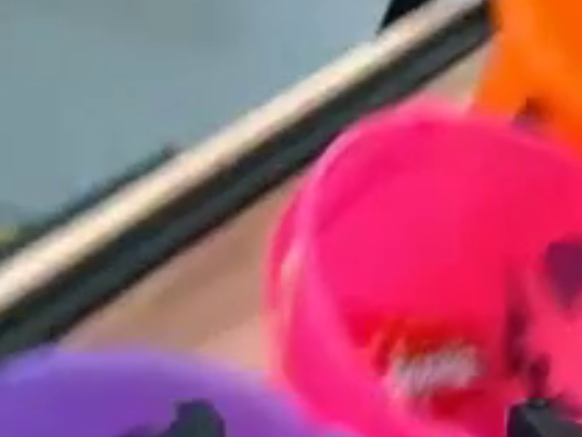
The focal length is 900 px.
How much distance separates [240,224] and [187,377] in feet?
0.677

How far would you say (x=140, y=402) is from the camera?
0.736 feet

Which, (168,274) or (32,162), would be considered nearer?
(168,274)

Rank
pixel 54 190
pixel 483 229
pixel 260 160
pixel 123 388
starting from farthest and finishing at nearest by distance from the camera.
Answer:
pixel 54 190 → pixel 260 160 → pixel 483 229 → pixel 123 388

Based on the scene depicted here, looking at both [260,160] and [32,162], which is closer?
[260,160]

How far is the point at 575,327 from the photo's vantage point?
354 mm

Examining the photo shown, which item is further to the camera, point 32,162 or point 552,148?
point 32,162

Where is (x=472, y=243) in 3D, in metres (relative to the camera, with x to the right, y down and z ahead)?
(0.074, 0.011, 0.369)

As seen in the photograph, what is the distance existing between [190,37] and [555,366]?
4.875 ft

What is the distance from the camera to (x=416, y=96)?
503mm

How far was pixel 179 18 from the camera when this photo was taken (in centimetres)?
178.9

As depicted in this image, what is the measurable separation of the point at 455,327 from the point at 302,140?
12.4 cm

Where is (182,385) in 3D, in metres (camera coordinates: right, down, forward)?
(-0.027, 0.041, 0.219)

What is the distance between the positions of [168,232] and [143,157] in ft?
3.826

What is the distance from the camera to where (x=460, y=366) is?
379 millimetres

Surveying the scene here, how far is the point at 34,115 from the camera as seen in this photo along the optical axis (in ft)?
5.043

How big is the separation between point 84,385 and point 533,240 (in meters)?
0.207

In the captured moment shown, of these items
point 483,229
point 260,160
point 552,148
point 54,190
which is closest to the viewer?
point 552,148

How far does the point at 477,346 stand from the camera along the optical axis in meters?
0.386

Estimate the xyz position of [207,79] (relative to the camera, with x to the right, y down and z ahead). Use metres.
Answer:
(-0.155, -0.255, 1.697)

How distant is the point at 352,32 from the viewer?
1892mm

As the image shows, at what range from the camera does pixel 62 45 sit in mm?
1656

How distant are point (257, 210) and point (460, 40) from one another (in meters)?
0.189
